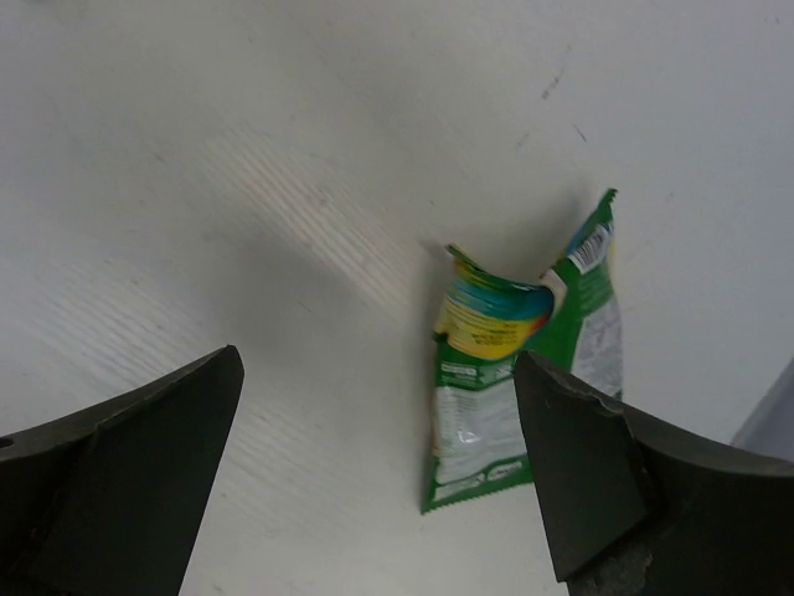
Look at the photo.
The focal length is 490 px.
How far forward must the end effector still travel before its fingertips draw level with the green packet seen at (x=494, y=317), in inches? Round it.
2 inches

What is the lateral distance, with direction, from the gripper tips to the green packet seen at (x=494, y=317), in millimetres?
51 millimetres to the right

